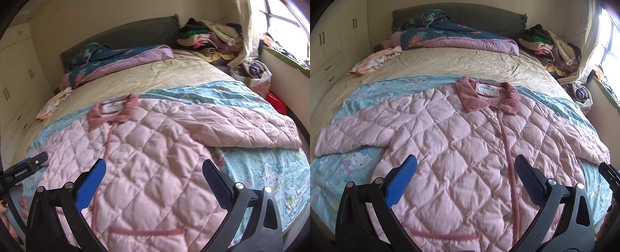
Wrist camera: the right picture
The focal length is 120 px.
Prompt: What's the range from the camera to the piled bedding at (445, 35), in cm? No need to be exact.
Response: 89 centimetres

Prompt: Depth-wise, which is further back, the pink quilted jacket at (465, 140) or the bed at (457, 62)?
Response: the bed

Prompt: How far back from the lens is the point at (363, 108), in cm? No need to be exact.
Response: 32 centimetres

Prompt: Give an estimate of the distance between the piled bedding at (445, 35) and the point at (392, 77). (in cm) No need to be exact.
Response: 74 centimetres

